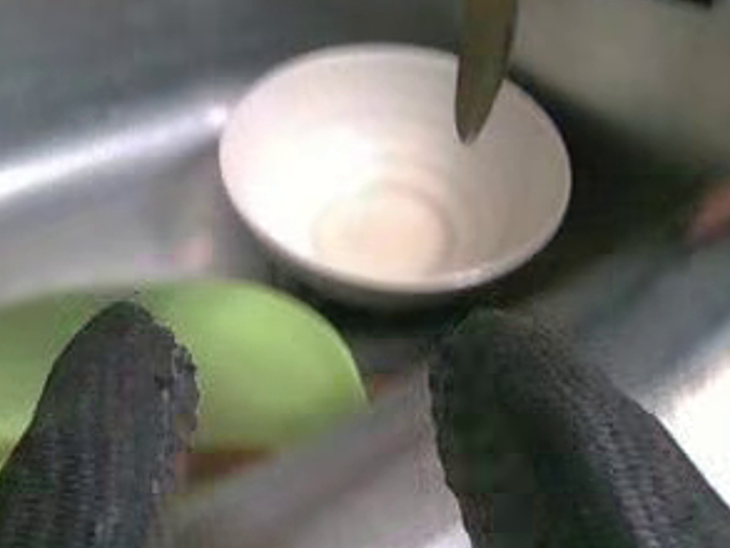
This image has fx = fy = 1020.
Query: For the log: distance between the white bowl @ (394,178) and the surface at (150,153)? Round it.
Result: About 5in
Query: Which would the camera see as farther away: the surface at (208,252) or the surface at (46,419)?
Result: The surface at (208,252)
Query: Give the depth of the white bowl @ (394,178) relative to the camera. Round it.
Result: About 19in
